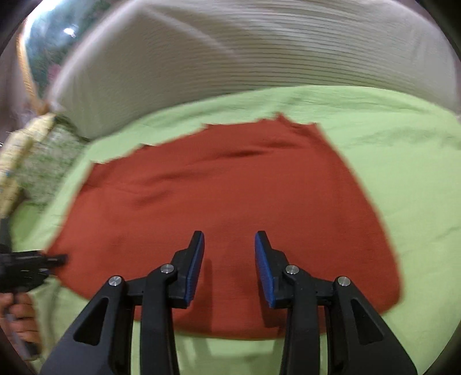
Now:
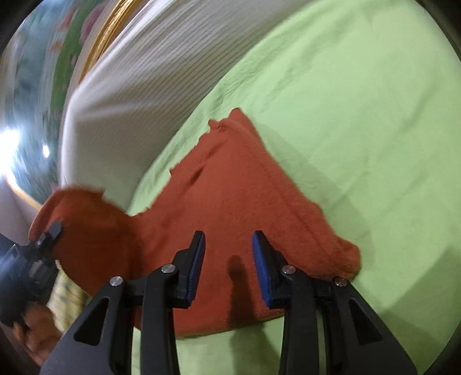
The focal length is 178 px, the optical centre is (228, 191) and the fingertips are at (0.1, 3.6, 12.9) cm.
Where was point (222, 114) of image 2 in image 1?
[292, 114]
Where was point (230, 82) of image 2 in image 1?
[314, 95]
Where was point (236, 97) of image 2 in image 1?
[312, 111]
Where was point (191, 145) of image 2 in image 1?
[242, 117]
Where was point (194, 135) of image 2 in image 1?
[249, 111]
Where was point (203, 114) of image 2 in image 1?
[270, 100]
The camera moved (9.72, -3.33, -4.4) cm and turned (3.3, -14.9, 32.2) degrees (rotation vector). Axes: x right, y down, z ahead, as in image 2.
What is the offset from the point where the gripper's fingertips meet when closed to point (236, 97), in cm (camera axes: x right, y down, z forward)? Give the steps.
Same point in image 1: (312, 111)
Lens distortion: too large to triangulate
Depth ≈ 24.6 cm
Right of the camera ≈ 1.2 cm
Down from the camera ≈ -14.2 cm
Offset = (right, down, depth) - fingertips = (1.2, -14.2, 24.6) - (0.1, 3.6, 12.9) = (1.1, -17.8, 11.7) cm
Between the fingers? no
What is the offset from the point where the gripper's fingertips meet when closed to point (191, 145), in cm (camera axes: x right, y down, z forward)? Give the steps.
Same point in image 1: (242, 117)
Lens distortion: small
Without the rotation = (242, 117) rotated by (-3.3, 14.9, -32.2) degrees = (247, 118)
Disparity in x = 247 - 191 = 56 px
Pixels from centre = 247 - 228 = 19 px
Depth = (focal length · move right - pixels from centre · move ahead) / disparity = (178 · 9.72 - 19 · (-4.4)) / 56 = (1730.16 - (-83.6)) / 56 = 1813.76 / 56 = 32.4 cm
Right of the camera ≈ -7.1 cm
Down from the camera ≈ -8.5 cm
Offset = (right, down, depth) - fingertips = (-7.1, -8.5, 32.4) - (0.1, 3.6, 12.9) = (-7.2, -12.1, 19.5) cm
Between the fingers? no
